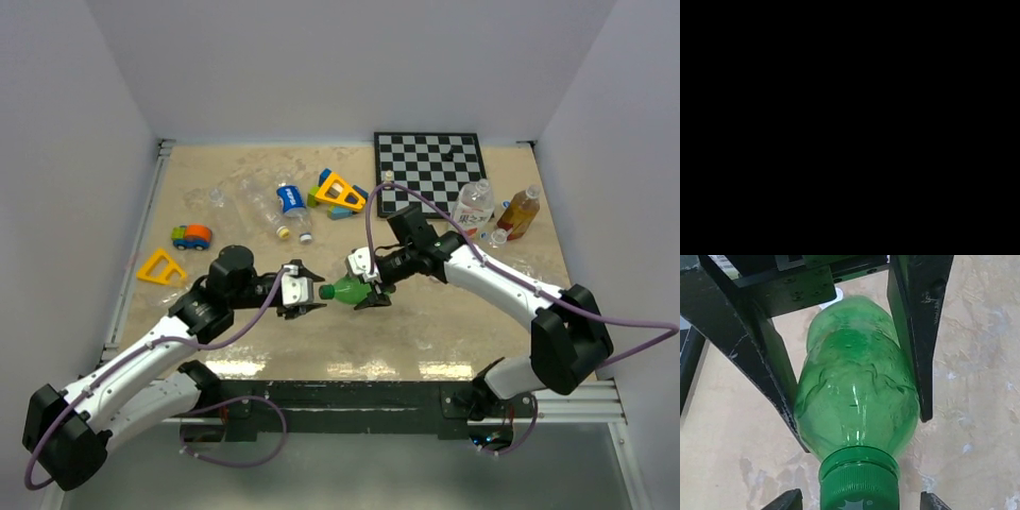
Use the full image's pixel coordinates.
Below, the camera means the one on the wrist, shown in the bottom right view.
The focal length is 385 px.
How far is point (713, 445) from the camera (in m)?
0.413
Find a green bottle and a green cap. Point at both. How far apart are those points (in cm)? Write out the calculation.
Green bottle: at (856, 389), depth ≈ 16.1 cm
Green cap: at (860, 509), depth ≈ 13.6 cm
Difference across the image ≈ 4.6 cm
Depth difference = 16.1 − 13.6 = 2.5 cm
Straight-line distance = √(difference across the image² + depth difference²) = √(4.6² + 2.5²) = 5.2 cm
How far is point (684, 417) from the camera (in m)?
0.442
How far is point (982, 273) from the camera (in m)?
0.405
